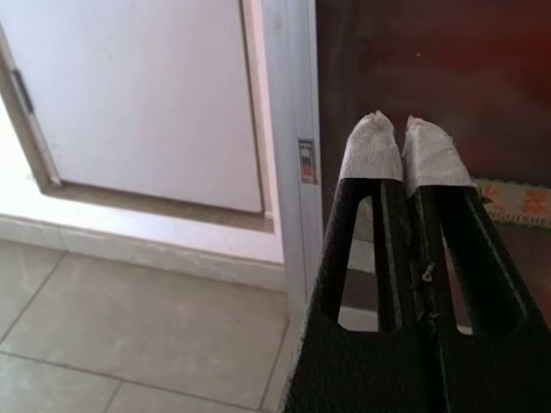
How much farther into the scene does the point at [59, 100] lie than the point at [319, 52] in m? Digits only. 0.51
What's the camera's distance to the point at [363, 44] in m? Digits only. 0.78
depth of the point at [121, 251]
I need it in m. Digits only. 1.55
